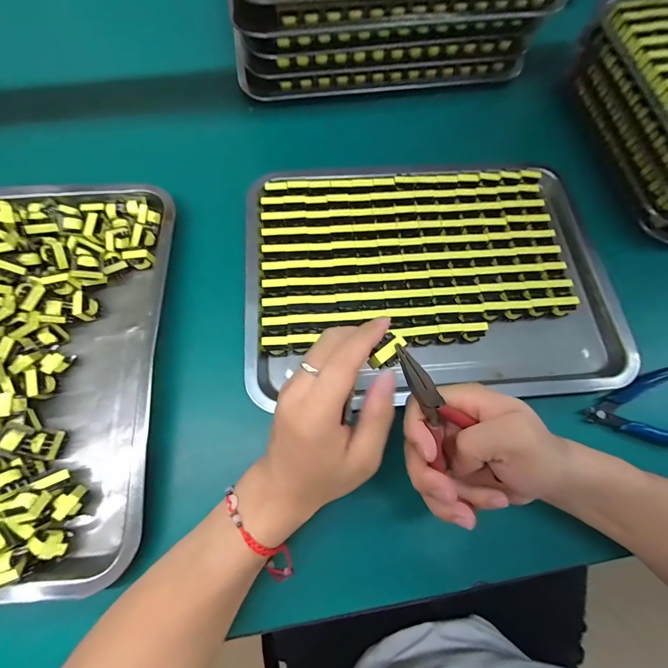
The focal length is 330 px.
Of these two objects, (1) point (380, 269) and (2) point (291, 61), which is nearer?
(1) point (380, 269)

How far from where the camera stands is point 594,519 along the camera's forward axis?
250 millimetres

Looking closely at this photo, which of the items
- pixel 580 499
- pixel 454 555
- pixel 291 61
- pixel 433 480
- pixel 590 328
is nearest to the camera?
pixel 433 480

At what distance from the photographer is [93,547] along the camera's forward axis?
0.277m

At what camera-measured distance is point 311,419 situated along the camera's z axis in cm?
19.7

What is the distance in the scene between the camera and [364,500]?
32.9cm

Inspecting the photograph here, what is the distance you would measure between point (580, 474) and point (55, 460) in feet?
1.378

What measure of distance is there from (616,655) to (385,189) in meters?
0.813

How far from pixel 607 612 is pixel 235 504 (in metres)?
0.694

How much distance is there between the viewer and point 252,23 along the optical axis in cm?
37.5

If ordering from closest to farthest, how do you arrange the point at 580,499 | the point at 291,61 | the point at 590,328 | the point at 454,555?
the point at 580,499 → the point at 454,555 → the point at 590,328 → the point at 291,61

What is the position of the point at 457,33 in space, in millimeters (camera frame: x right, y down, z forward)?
(156, -378, 420)

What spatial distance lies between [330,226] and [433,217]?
12.0 cm

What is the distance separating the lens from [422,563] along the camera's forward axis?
300mm

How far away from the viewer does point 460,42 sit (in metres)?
0.428

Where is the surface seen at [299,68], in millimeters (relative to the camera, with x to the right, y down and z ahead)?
(-44, -343, 432)

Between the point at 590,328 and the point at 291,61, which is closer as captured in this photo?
the point at 590,328

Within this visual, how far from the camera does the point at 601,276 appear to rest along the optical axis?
1.169 ft

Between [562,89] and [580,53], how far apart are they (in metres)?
0.043

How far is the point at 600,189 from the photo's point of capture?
1.459 ft

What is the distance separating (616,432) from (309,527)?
12.04 inches

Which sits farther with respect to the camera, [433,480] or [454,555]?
[454,555]

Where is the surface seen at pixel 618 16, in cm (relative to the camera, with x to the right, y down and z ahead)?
(32.2, -35.8, 37.7)
